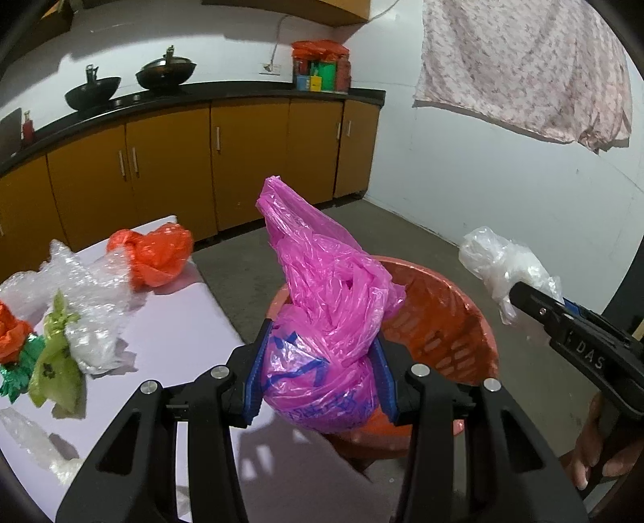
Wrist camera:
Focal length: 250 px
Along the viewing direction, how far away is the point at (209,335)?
21.3 cm
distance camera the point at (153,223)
38.0 cm
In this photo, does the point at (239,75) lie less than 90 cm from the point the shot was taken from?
no
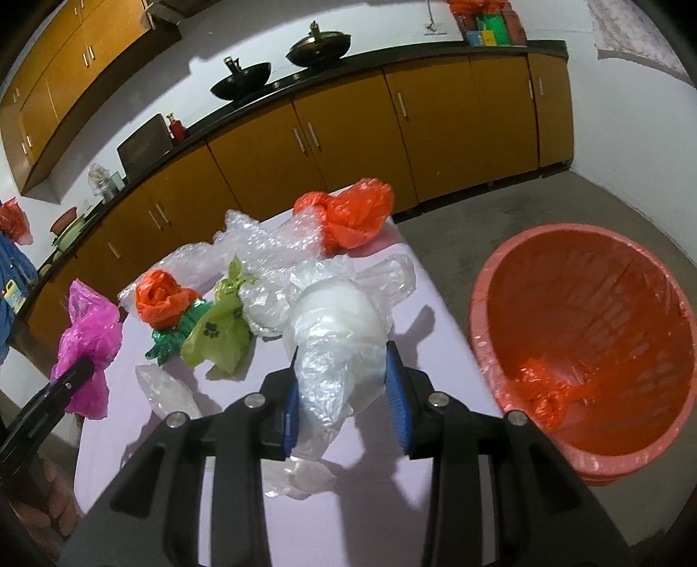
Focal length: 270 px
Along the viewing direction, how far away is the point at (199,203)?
100.4 cm
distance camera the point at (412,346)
19.3 cm
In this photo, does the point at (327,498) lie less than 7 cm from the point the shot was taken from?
no
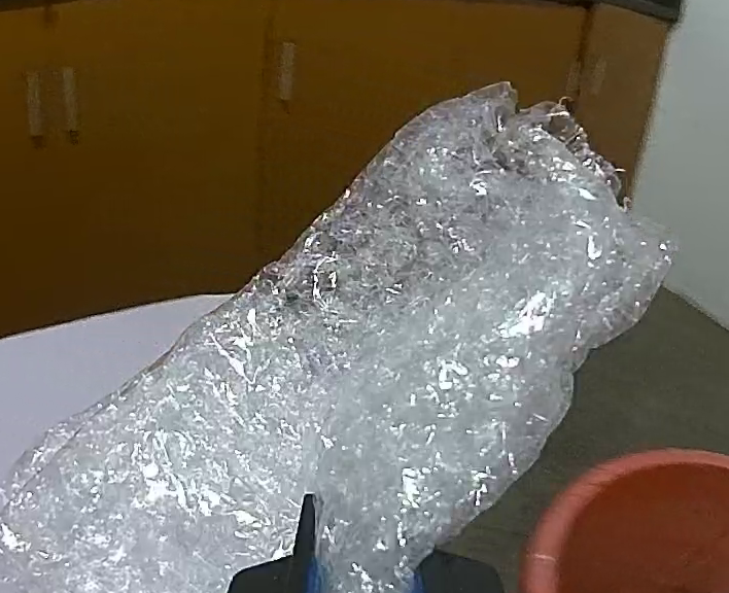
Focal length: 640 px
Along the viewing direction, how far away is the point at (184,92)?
99.8 cm
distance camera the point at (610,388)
126.0 cm
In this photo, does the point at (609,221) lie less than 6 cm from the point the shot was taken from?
no
